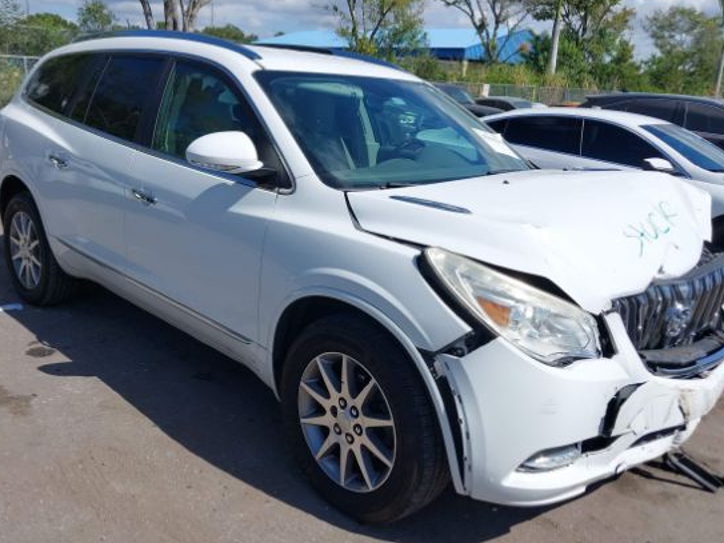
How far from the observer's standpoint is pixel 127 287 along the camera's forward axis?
4.21 m

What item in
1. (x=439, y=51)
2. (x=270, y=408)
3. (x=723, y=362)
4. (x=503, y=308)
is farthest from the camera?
(x=439, y=51)

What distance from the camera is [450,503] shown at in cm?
323

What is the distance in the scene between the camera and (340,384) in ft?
9.78

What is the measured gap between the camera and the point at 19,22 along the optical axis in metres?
24.7

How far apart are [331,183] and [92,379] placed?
2018mm

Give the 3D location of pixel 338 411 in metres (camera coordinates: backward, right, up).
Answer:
(-3.02, -0.10, -0.56)

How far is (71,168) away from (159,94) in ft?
2.87

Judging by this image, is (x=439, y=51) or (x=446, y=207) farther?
(x=439, y=51)

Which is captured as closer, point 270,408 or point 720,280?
point 720,280

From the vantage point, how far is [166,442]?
3.61 metres

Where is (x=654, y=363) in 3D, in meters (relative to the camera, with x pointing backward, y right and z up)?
(-2.76, 1.07, -0.34)

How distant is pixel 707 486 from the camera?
3443 mm

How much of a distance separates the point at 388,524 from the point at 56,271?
10.4ft

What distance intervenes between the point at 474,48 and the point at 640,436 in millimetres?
54250

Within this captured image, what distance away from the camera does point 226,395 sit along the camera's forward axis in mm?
4165

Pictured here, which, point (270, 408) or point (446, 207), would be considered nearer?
point (446, 207)

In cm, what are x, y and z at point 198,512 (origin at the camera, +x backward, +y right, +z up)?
(-306, -67, -98)

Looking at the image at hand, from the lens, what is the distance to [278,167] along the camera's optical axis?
3.29m

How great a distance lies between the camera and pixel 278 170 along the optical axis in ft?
10.8

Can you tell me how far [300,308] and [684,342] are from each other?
1.55 m

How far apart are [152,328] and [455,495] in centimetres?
263

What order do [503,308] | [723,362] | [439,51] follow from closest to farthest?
[503,308], [723,362], [439,51]
